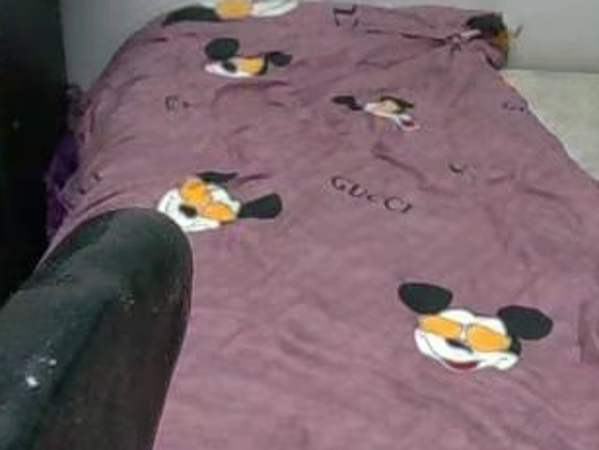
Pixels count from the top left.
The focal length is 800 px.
Query: How far away does the point at (265, 125) sit from the point where this was shot?
Result: It's about 1.036 m away.
Query: Estimate the real-world distance between the point at (417, 392) and the point at (409, 207).
Result: 0.296 m or so.
Query: How far into the scene is the point at (30, 334), counting from the camera?
Result: The depth is 0.071 m.
